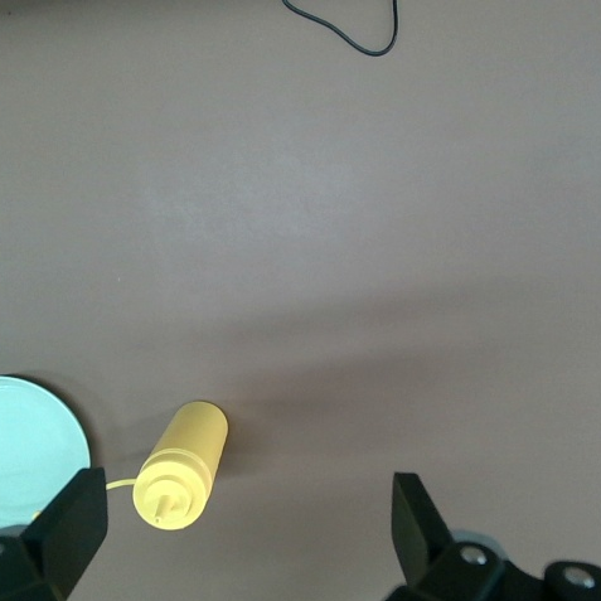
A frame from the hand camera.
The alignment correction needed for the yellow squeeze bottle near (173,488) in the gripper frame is 8.1 centimeters to the left and 12.0 centimeters down.
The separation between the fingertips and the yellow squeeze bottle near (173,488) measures 27.1 centimeters.
